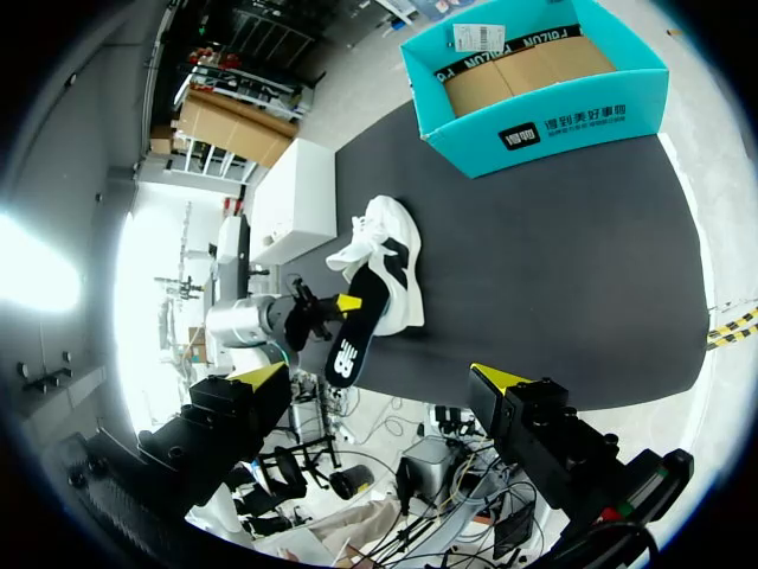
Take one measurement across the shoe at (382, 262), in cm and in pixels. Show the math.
Physical size ~ 25.1 cm
Edges: (354, 218), (423, 323)
Size in the image = sqrt((423 - 354)**2 + (323 - 218)**2) = 126 px
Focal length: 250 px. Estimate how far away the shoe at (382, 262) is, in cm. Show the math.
Depth = focal length * physical size / size in the image = 250 * 25.1 / 126 = 49.8 cm
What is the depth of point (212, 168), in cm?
410.3
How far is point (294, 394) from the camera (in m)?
2.073
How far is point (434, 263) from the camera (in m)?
0.467
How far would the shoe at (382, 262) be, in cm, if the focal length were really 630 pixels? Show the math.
Depth = focal length * physical size / size in the image = 630 * 25.1 / 126 = 125.5 cm
